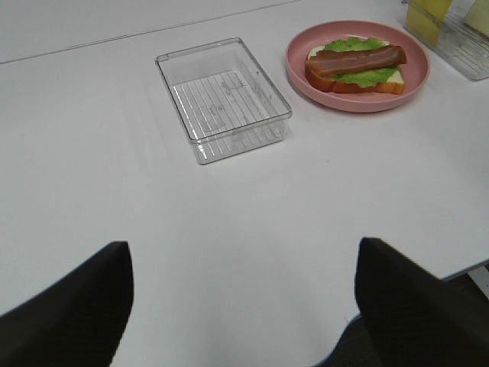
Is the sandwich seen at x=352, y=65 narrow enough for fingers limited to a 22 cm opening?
yep
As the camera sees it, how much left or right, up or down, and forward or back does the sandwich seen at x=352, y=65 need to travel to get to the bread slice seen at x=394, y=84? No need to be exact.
6 cm right / 3 cm down / 0 cm back
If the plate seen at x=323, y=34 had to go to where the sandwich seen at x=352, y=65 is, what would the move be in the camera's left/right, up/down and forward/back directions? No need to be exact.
2 cm right / 8 cm down / 9 cm back
